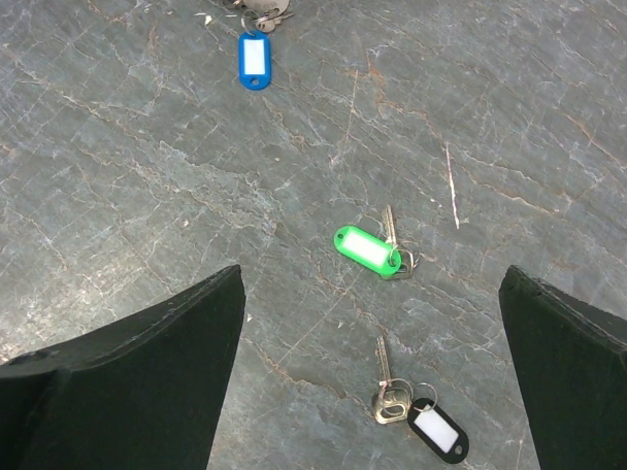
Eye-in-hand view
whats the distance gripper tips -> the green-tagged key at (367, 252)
14.9 centimeters.
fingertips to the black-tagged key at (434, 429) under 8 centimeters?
No.
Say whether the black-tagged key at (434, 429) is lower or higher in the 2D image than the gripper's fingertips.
Lower.
